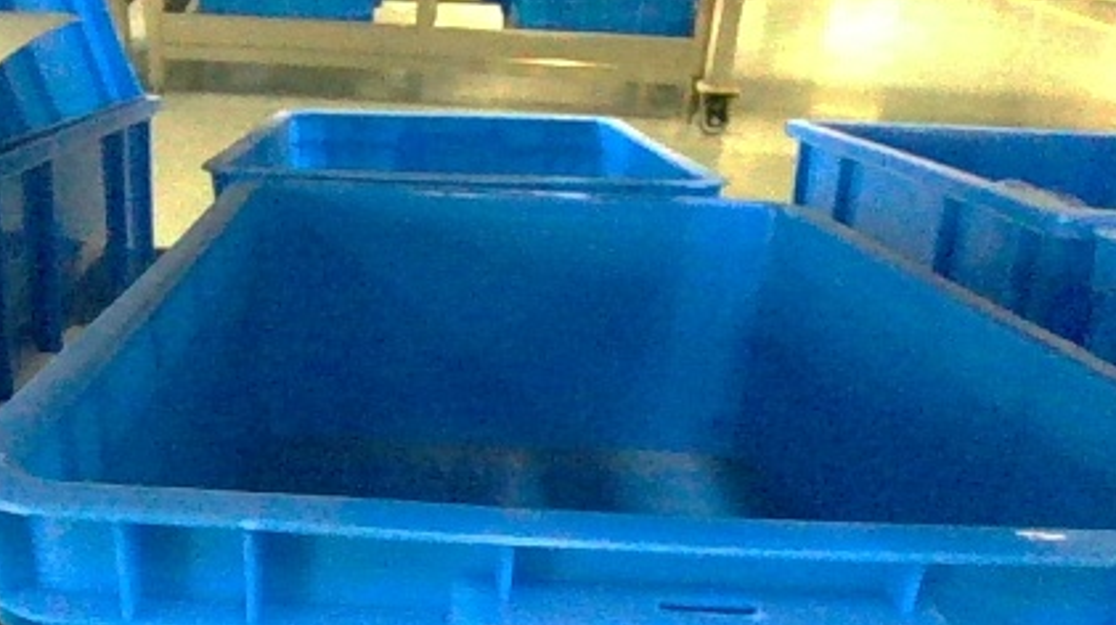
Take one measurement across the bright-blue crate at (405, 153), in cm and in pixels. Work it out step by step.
Real size ~ 31.9 cm
Opposite edges: (226, 152), (679, 155)
Size in pixels = sqrt((679 - 226)**2 + (155 - 152)**2) = 453 px
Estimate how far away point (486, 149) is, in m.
1.007
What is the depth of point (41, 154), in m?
0.693
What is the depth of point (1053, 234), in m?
0.592
